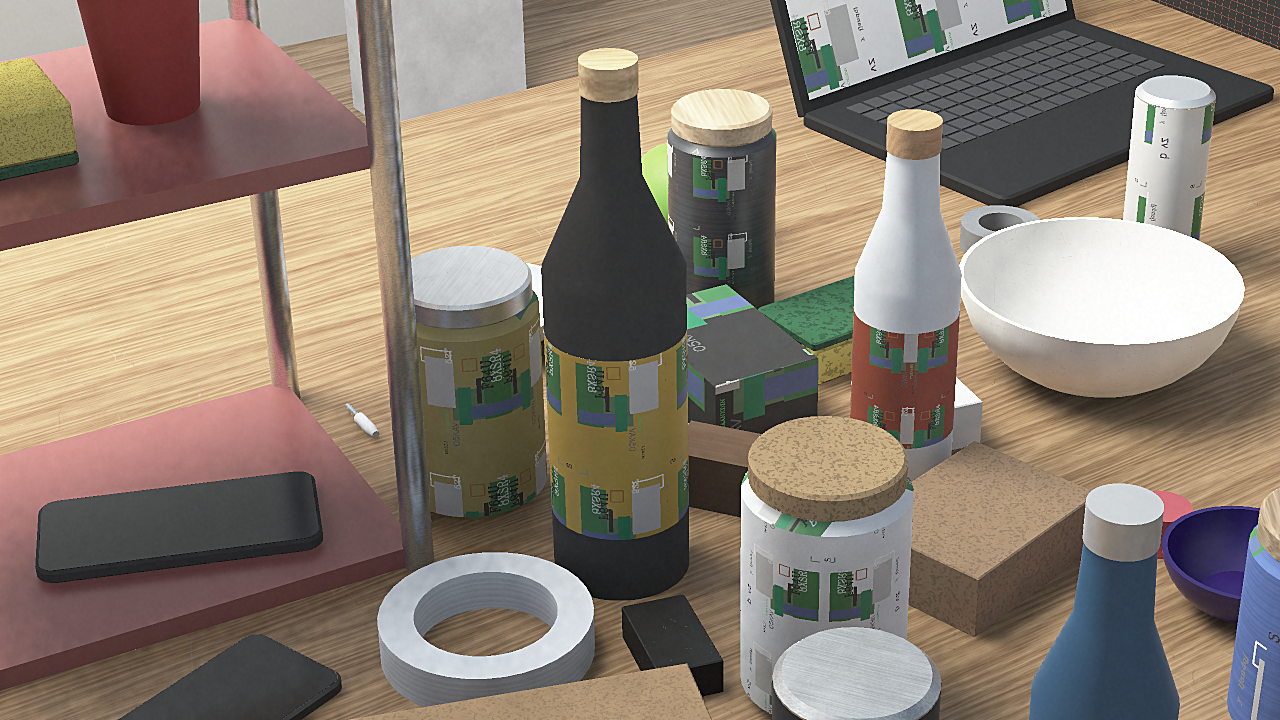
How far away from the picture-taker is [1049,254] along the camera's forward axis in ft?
4.841

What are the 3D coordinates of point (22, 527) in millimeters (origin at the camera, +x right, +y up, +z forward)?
(-353, -96, 1262)

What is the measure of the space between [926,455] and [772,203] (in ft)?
0.804

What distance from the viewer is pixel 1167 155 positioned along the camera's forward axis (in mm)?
1483

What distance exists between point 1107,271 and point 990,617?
0.377 m

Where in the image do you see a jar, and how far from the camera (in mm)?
(480, 381), 1232 mm

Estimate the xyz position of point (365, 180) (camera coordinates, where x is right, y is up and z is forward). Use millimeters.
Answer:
(-212, 139, 1705)

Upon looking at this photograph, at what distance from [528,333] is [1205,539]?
1.288 feet

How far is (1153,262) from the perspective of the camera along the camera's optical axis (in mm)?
1462

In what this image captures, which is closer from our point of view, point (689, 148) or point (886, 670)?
point (886, 670)

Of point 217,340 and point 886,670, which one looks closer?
point 886,670

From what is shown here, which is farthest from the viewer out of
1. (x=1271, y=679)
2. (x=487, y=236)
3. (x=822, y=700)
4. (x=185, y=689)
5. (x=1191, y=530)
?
(x=487, y=236)

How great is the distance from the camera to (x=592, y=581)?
1.207m

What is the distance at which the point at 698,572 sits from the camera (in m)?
1.232

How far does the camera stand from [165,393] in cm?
142.0

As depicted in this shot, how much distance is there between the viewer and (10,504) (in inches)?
50.54

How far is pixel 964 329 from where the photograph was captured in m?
1.475

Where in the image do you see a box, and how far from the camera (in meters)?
[989, 535], 1.190 meters

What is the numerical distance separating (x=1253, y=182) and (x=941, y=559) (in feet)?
2.075
